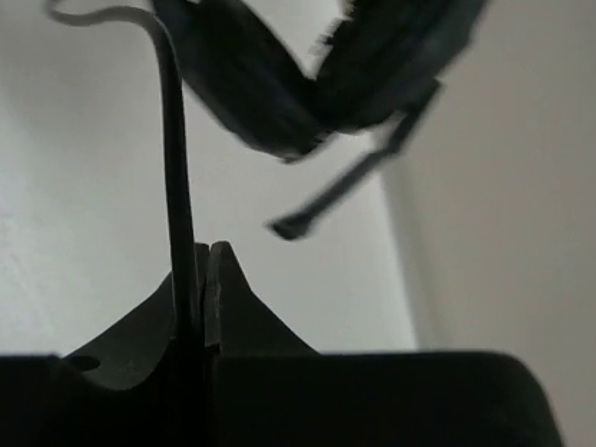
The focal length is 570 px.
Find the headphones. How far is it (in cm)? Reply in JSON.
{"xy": [404, 26], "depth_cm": 23.9}
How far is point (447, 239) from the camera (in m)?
0.634
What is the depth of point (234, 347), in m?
0.079
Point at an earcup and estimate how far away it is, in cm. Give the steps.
Pixel: (368, 75)
Endpoints: (333, 31), (421, 52)
Span in the image = √((421 - 333)² + (52 - 31)²) = 90 px
Physical span ≈ 4.1 cm
Distance from the camera = focal length · physical span / span in the image = 570 · 4.1 / 90 = 26.0 cm
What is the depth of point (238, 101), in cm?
25.7
